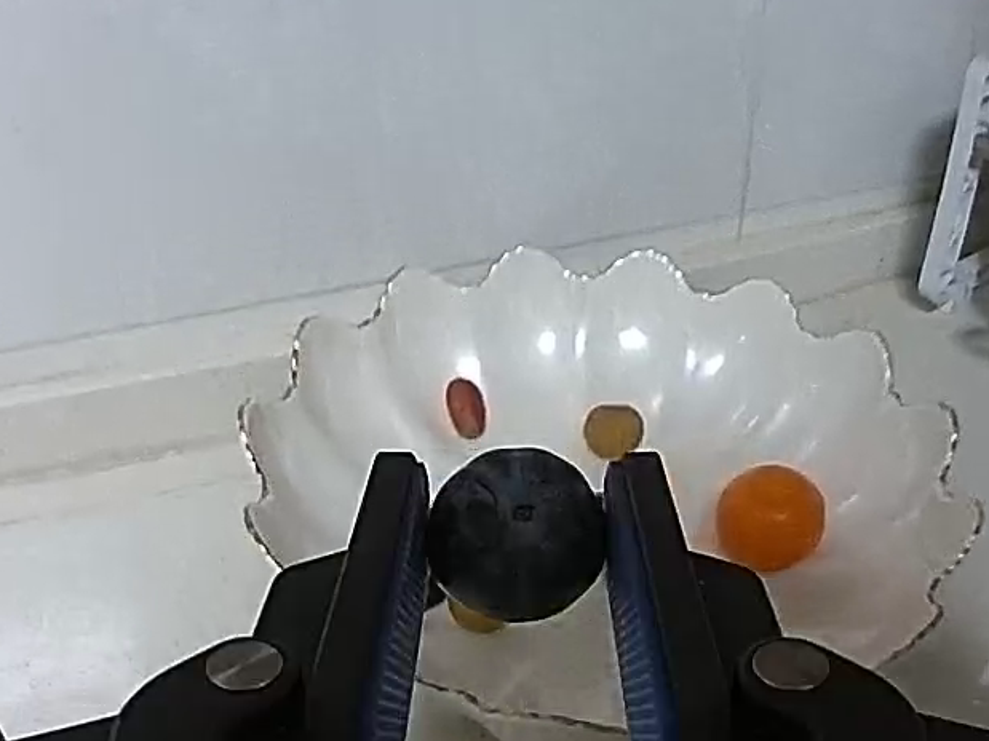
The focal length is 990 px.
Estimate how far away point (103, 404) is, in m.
0.42
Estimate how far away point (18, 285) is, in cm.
39.7
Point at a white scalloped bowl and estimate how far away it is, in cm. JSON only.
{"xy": [726, 374], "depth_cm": 46.3}
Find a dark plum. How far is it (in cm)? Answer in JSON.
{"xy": [512, 526], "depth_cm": 11.3}
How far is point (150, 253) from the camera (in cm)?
42.0
